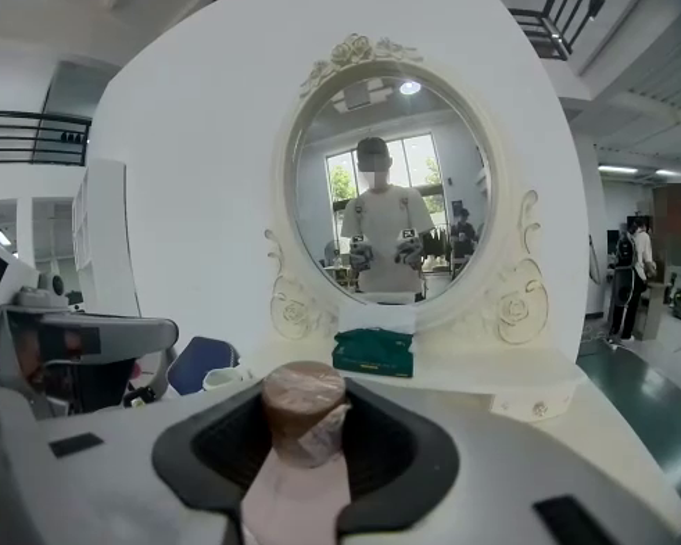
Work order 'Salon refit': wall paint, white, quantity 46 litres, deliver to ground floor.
distance the spot at [169, 210] and the small container at [300, 412]
Answer in m. Just the number. 0.991
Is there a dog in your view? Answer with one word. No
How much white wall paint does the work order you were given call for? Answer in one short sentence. The work order calls for 46 litres of white wall paint.
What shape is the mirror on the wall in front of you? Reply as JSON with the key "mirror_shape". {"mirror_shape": "oval"}
what depth is the small container at [300, 412] at
Answer in m. Just the number. 0.069
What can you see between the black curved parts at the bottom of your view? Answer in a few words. A brown, rounded object with clear wrapping
What is the distance between the camera and the spot at [273, 174], in m? Just the number. 0.481
Which is at less depth: the spot at [169, 210] or the spot at [237, 441]? spot at [237, 441]
